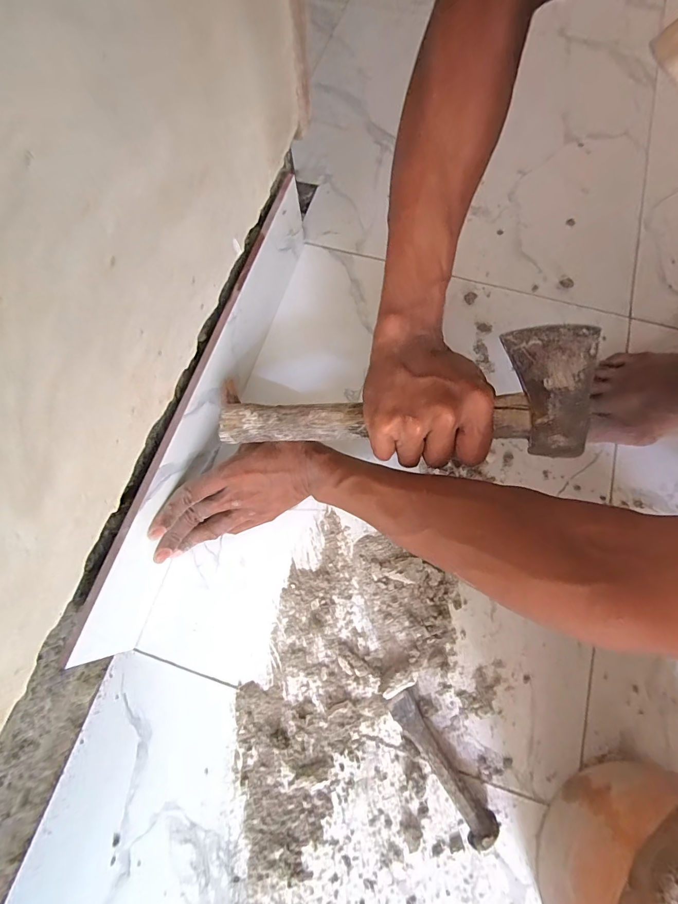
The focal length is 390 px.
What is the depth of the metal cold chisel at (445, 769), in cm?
32.6
